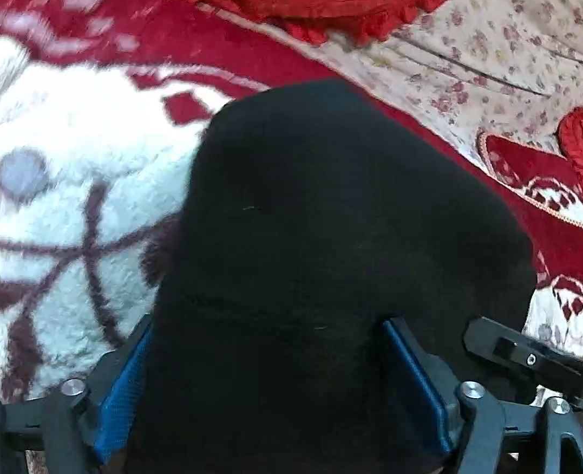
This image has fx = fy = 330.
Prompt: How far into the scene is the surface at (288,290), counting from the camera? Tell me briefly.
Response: Roughly 10.9cm from the viewpoint.

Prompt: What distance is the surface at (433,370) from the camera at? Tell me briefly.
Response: Its depth is about 8.2cm.

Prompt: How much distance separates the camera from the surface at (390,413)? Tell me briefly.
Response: Around 10.6cm.

